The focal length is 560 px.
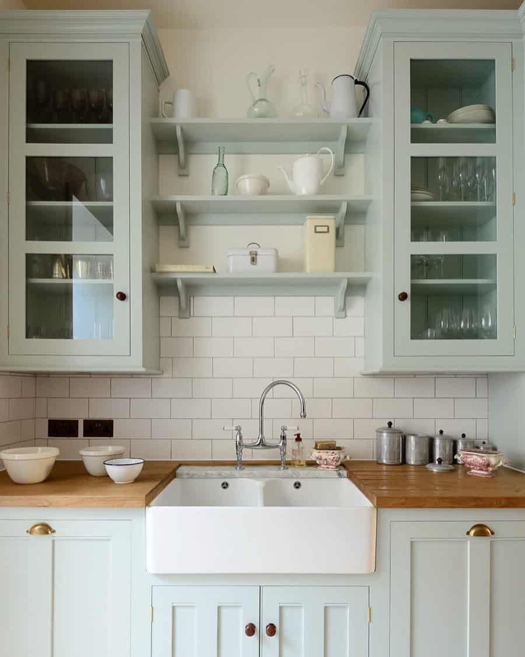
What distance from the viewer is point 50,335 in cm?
213

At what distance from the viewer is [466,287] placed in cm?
219

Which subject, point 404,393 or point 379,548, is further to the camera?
point 404,393

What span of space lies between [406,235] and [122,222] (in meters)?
1.10

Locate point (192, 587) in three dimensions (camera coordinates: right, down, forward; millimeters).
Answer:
(-225, 836, 1797)

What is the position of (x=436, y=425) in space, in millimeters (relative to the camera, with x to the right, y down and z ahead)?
(789, 440, 2525)

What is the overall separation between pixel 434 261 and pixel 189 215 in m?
1.09

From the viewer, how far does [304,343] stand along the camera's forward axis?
2529mm

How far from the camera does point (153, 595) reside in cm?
180

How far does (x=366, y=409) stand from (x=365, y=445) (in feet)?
0.53

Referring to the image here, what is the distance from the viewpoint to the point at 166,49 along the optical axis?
2.60 metres

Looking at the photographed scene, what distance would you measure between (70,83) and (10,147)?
1.12 ft

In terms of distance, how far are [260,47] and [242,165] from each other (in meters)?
0.57

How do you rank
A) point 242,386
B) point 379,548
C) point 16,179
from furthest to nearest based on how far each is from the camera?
point 242,386, point 16,179, point 379,548

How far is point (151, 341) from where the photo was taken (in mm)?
2332

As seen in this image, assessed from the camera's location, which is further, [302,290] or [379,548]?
[302,290]

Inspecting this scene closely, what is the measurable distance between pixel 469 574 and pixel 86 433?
1657 mm

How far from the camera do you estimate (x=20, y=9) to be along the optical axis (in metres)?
2.40

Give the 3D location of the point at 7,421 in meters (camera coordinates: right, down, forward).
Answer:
(-1.04, 0.38, 2.28)

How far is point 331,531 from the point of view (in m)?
1.79

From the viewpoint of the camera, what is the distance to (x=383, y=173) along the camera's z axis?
2168 mm

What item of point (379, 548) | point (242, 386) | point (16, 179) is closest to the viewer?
point (379, 548)
